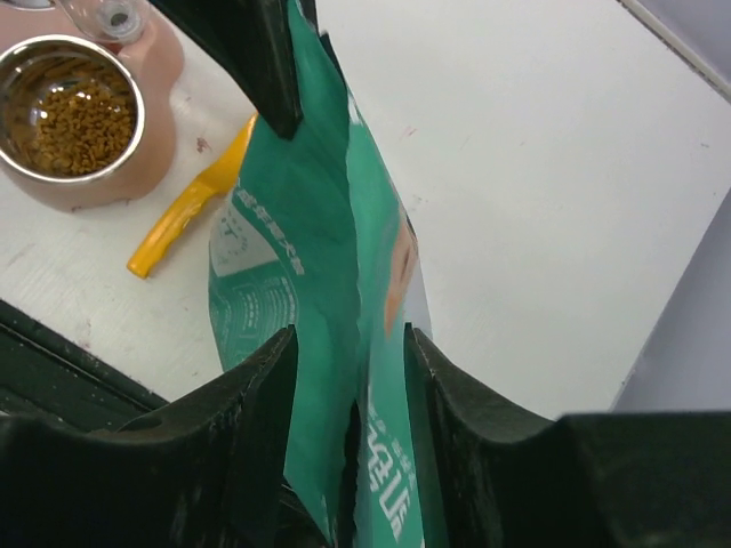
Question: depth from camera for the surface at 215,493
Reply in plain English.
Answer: Roughly 6.7cm from the viewpoint.

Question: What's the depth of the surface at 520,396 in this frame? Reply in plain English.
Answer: It's about 52.7cm away.

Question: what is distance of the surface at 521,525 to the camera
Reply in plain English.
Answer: It's about 4.4cm away.

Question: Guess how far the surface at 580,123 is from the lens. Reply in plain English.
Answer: About 55.6cm from the camera.

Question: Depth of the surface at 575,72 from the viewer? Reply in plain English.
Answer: It's 55.7cm away.

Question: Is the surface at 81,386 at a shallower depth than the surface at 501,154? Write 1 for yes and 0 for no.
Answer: 1

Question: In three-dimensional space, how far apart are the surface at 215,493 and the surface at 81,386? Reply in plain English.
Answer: About 45.3cm.

